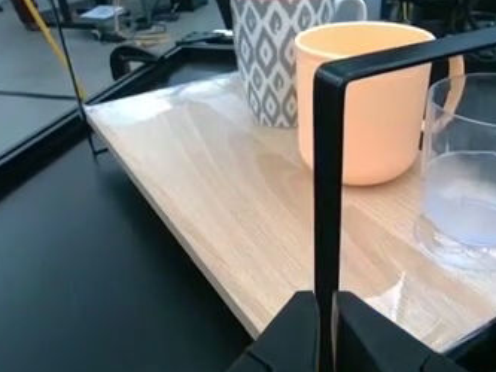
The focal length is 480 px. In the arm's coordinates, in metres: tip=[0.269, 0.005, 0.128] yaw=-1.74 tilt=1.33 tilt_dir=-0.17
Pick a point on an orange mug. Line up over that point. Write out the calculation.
Orange mug: at (385, 109)
Going straight down, the gripper lands: below the image
Offset right in the image ≈ 0.051 m
Offset up in the image ≈ 0.202 m
Image right, in the arm's axes = (cos(yaw), sin(yaw)) = (cos(-1.74), sin(-1.74)) = (-0.168, -0.986)
Image up, in the arm's axes = (-sin(yaw), cos(yaw)) = (0.986, -0.168)
Move = offset right × image right + offset up × image up = 0.051 × (-0.168, -0.986) + 0.202 × (0.986, -0.168) = (0.191, -0.084) m
Goal = tip + move = (0.269, 0.005) + (0.191, -0.084) = (0.460, -0.079) m
Length of the move = √(0.191² + (-0.084)²) = 0.209 m
Lined up before moving (within 0.02 m)? 0.209 ≥ 0.02, so no
